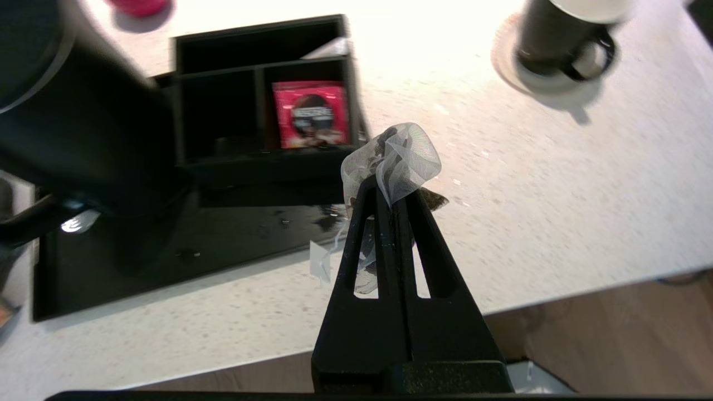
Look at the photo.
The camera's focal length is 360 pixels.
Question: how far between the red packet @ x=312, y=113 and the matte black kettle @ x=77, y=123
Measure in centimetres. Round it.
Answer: 18

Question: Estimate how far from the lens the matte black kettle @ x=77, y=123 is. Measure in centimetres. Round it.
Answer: 26

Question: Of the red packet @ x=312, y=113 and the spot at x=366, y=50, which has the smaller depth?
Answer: red packet @ x=312, y=113

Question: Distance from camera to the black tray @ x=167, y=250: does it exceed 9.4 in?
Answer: yes

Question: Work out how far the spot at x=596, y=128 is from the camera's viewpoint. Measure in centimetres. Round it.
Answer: 39

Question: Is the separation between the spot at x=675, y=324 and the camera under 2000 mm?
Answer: yes

